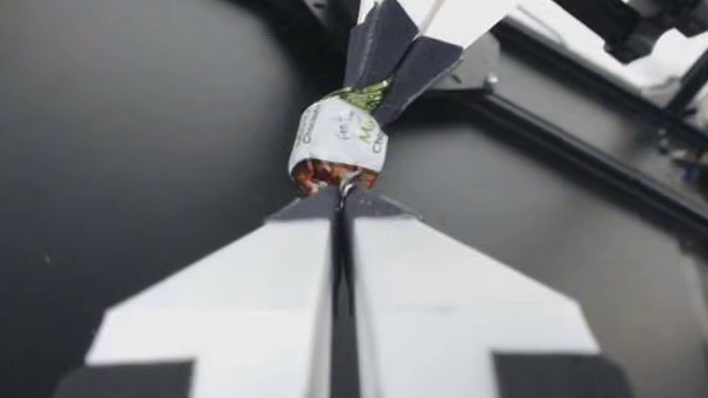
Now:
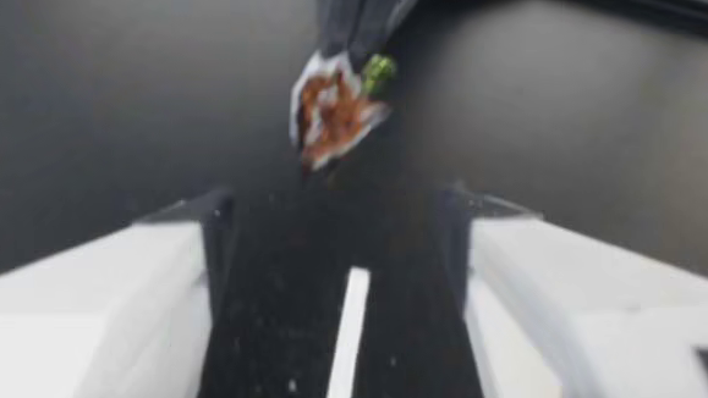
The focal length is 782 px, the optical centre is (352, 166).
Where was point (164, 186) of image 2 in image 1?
[81, 244]
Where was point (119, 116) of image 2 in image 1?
[50, 162]
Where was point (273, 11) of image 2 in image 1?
[224, 89]
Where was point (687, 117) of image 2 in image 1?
[586, 276]
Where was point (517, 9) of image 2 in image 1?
[452, 138]
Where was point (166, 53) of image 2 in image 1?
[111, 107]
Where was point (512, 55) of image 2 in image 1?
[440, 182]
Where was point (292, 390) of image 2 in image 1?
out of view
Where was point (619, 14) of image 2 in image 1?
[541, 163]
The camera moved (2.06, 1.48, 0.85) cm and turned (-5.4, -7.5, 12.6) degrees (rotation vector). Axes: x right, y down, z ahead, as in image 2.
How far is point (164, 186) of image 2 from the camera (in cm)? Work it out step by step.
Match in image 1: (81, 244)
Lens distortion: small
Corrected for the turn = (81, 244) rotated by (5.4, 7.5, -12.6) degrees = (207, 213)
Parallax in x = 207 − 164 = 43 px
Pixels from centre = 207 − 352 = -145 px
Depth = (focal length × move right − pixels from centre × move ahead) / parallax = (782 × 2.06 − (-145) × 0.85) / 43 = (1610.92 − (-123.25)) / 43 = 1734.17 / 43 = 40.3 cm
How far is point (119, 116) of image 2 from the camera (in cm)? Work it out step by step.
Match in image 1: (50, 162)
Lens distortion: small
Corrected for the turn = (50, 162) rotated by (5.4, 7.5, -12.6) degrees = (160, 143)
Parallax in x = 160 − 119 = 41 px
Pixels from centre = 160 − 352 = -192 px
Depth = (focal length × move right − pixels from centre × move ahead) / parallax = (782 × 2.06 − (-192) × 0.85) / 41 = (1610.92 − (-163.2)) / 41 = 1774.12 / 41 = 43.3 cm
